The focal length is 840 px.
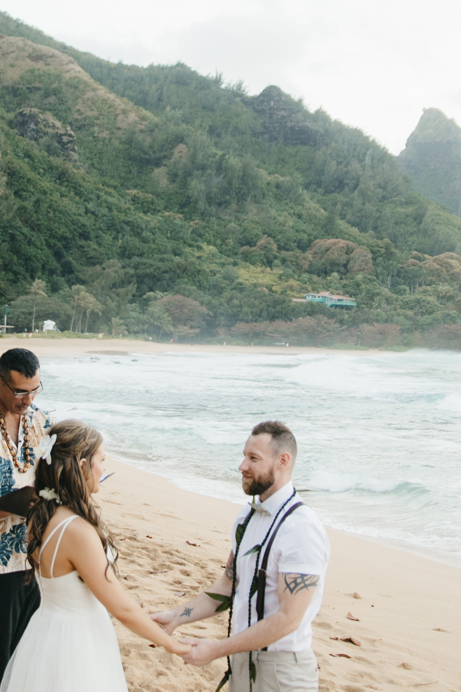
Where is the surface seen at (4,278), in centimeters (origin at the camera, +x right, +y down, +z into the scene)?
(-2080, -627, 7466)

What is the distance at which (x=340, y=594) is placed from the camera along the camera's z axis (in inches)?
298

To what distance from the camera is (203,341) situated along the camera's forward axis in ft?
235

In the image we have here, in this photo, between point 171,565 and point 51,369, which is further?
point 51,369

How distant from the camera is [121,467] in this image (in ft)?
43.5

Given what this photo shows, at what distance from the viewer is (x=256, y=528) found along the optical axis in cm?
282

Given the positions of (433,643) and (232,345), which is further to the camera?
(232,345)

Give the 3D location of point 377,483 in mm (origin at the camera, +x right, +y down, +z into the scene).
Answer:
(2185, 2045, 13404)

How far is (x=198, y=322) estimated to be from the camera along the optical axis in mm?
73771

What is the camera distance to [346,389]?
33.2m

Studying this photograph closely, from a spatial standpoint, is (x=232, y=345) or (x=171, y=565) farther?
(x=232, y=345)

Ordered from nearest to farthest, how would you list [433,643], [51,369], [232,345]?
[433,643] → [51,369] → [232,345]

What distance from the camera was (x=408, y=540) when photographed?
1026 cm

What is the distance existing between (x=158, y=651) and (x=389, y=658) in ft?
5.59

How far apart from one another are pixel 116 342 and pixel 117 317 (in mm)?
10505

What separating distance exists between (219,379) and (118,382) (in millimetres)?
5480

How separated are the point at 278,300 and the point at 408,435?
60.3 metres

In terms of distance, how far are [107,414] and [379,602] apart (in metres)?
13.1

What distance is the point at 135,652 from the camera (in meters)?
5.22

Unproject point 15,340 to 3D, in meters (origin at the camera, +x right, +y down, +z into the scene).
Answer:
(-12.82, -0.39, 48.88)

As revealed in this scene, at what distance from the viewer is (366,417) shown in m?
22.9

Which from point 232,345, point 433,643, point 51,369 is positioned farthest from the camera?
point 232,345

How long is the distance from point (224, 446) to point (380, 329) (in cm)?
6671
